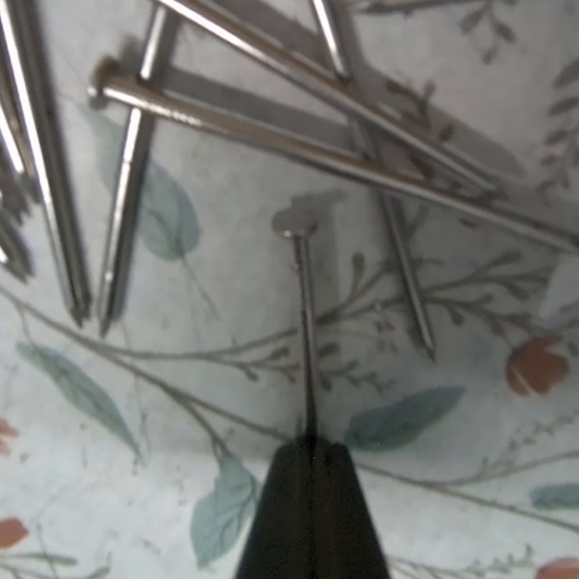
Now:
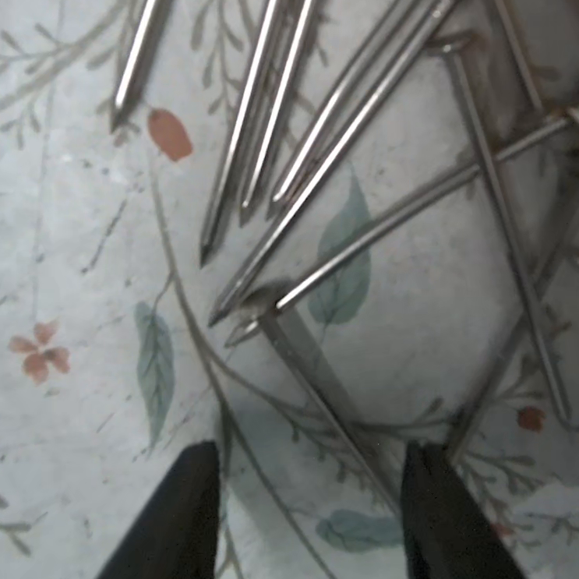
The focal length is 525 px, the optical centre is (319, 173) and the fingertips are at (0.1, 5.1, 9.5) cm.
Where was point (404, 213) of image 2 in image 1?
[143, 101]
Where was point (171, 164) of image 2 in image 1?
out of view
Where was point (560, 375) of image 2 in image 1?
[462, 150]
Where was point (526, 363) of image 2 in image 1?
[417, 160]
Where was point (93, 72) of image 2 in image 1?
out of view
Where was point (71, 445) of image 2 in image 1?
[77, 489]
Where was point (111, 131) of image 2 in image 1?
out of view
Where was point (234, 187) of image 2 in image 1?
out of view
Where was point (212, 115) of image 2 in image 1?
out of view
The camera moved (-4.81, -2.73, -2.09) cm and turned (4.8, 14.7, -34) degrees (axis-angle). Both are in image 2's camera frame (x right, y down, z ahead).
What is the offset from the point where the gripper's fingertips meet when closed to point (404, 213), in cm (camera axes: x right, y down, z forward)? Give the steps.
Same point in image 1: (143, 101)
Lens distortion: small
Without the rotation = (143, 101) rotated by (-4.8, -14.7, 34) degrees = (57, 2)
Parallax in x = 57 - 404 = -347 px
Pixels from centre = 57 - 319 = -262 px
Depth = (focal length × move right - pixels from centre × move ahead) / parallax = (525 × (-4.81) - (-262) × (-2.09)) / (-347) = (-2525.25 - 547.58) / (-347) = -3072.83 / (-347) = 8.9 cm
Right of the camera = (x - centre x) × depth / focal length = (404 - 319) × 8.9 / 525 = 1.4 cm
Down from the camera = (y - centre y) × depth / focal length = (213 - 173) × 8.9 / 525 = 0.7 cm
Offset = (right, down, depth) - fingertips = (1.4, 0.7, 8.9) - (0.1, 5.1, 9.5) = (1.3, -4.4, -0.6) cm
Is that point where the fingertips would close? no
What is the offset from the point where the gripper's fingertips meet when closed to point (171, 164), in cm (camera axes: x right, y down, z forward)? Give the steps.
Same point in image 1: out of view, so can't triangulate
Depth ≈ 8.4 cm
Right of the camera = (x - centre x) × depth / focal length = (171 - 319) × 8.4 / 525 = -2.4 cm
Down from the camera = (y - centre y) × depth / focal length = (164 - 173) × 8.4 / 525 = -0.1 cm
Offset = (right, down, depth) - fingertips = (-2.4, -0.1, 8.4) - (0.1, 5.1, 9.5) = (-2.5, -5.2, -1.1) cm
Is that point where the fingertips would close? no
